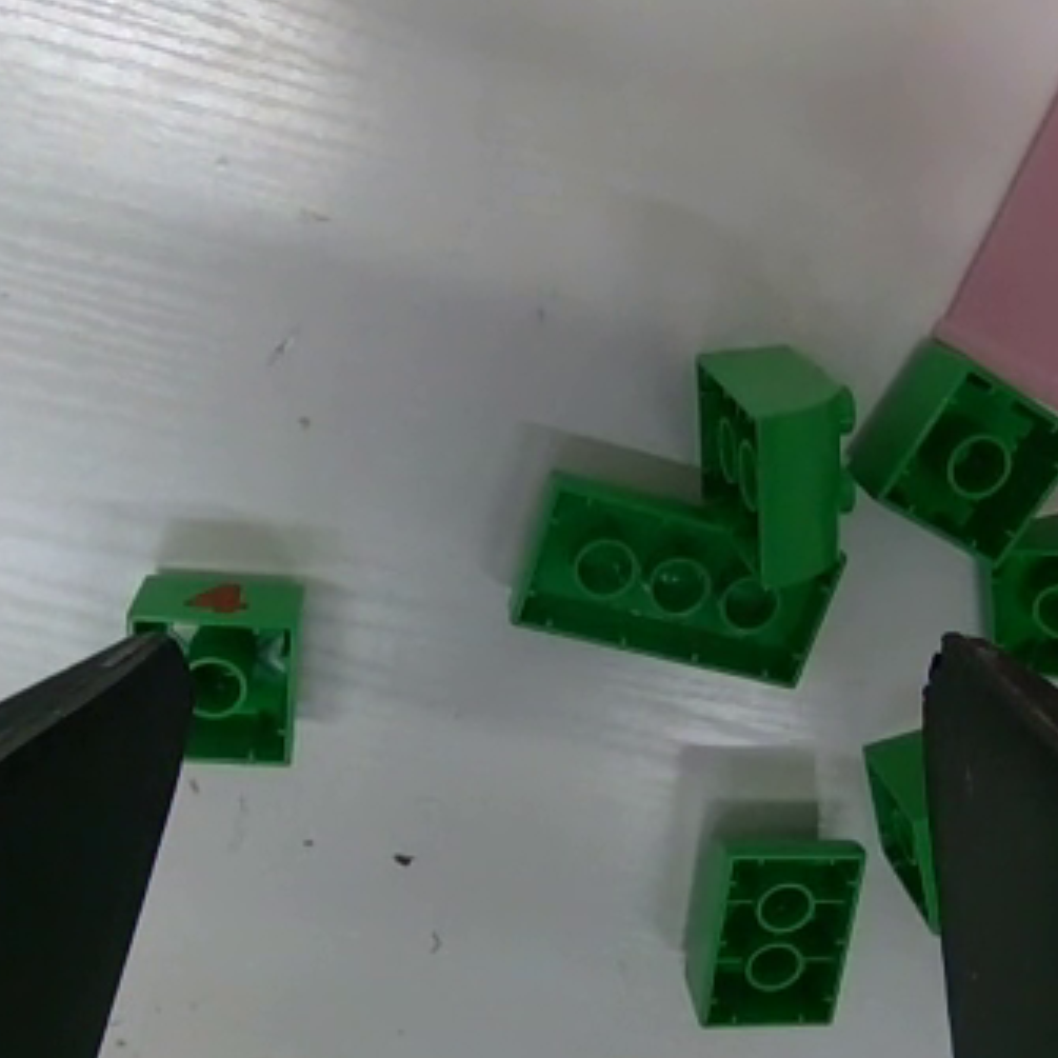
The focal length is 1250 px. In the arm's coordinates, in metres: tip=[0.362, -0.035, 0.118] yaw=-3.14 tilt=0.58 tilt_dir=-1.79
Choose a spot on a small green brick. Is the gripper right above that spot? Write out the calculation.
Small green brick: at (775, 901)
Where the gripper would land: (460, 455)
Gap right in the picture ≈ 0.069 m
Gap up in the picture ≈ -0.104 m
Picture right, in the arm's axes = (cos(yaw), sin(yaw)) = (cos(-3.14), sin(-3.14)) = (-1.000, -0.002)
Picture up, in the arm's axes = (-sin(yaw), cos(yaw)) = (0.002, -1.000)
Move = gap right · picture right + gap up · picture up = 0.069 · (-1.000, -0.002) + (-0.104) · (0.002, -1.000) = (-0.069, 0.104) m
New position = tip + move = (0.362, -0.035) + (-0.069, 0.104) = (0.293, 0.069) m
Distance to move = √((-0.069)² + 0.104²) = 0.125 m
Lined up (within 0.02 m)? 0.125 ≥ 0.02, so no
